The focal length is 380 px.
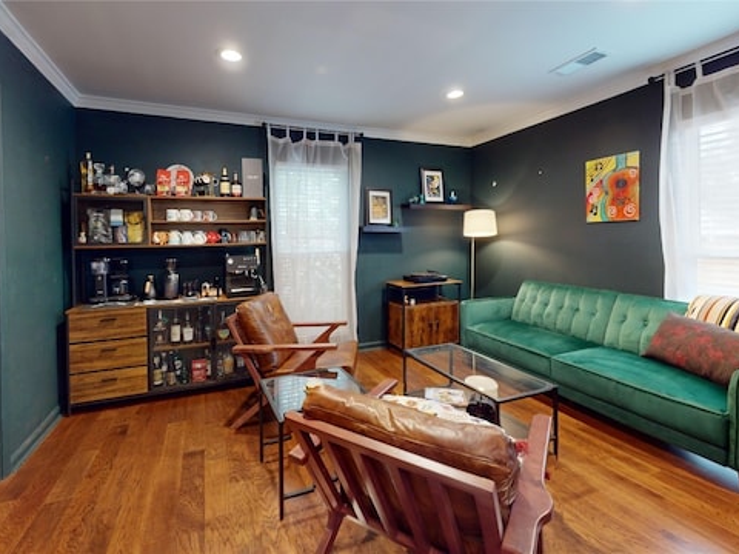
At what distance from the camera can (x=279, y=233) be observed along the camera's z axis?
149 inches

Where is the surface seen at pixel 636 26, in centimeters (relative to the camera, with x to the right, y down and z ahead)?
(161, -152, 247)

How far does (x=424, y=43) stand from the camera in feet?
8.33

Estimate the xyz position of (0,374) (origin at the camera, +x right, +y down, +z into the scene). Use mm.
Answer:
(-1964, 518, 1874)

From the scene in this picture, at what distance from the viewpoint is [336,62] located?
2718mm

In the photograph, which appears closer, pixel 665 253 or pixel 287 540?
pixel 287 540

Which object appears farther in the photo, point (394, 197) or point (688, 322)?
point (394, 197)

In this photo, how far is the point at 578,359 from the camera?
277 centimetres

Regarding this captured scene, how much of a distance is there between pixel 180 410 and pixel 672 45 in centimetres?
430

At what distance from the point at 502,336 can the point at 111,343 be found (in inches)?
125

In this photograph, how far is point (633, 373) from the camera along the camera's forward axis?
248cm

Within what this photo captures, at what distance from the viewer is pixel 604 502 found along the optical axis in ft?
6.26

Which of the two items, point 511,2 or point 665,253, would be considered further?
point 665,253

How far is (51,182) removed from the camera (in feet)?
8.51

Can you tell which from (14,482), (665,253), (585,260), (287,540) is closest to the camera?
(287,540)

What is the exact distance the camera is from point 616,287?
3460 mm

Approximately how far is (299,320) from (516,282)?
2.44 meters

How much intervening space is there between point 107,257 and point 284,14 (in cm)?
244

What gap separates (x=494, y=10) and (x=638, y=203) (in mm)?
1985

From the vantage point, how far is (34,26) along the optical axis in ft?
6.80

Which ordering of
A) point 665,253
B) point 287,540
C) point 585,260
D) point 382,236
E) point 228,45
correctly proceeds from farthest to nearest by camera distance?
point 382,236, point 585,260, point 665,253, point 228,45, point 287,540

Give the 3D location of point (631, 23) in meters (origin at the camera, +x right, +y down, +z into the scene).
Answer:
(1.56, -1.52, 2.43)

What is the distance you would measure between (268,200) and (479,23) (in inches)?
92.0
